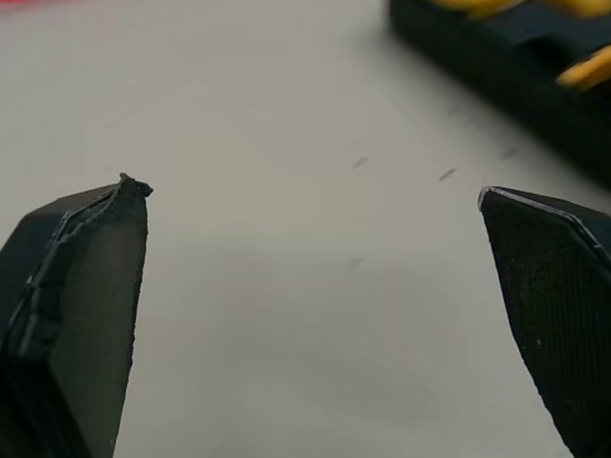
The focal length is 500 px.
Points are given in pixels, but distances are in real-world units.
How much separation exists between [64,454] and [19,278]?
0.024m

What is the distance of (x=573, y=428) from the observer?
7.2cm

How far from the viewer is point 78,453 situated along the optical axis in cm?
6.3

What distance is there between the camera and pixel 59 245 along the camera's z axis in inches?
2.49

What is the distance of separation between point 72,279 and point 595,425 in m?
0.072

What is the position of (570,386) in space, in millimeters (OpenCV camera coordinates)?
(39, 23, 73)

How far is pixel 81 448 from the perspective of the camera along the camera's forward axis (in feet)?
0.204

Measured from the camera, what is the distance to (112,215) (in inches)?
3.00

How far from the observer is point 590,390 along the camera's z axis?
0.225 feet

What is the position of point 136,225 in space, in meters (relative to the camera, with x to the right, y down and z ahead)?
(-0.031, -0.001, 0.090)

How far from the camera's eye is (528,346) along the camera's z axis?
3.33 inches

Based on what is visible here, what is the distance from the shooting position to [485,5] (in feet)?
0.879

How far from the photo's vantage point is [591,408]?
0.068m

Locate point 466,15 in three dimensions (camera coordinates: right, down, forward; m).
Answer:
(0.086, -0.114, 0.267)

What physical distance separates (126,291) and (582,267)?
7.0 cm

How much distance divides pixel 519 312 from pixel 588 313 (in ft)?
0.064
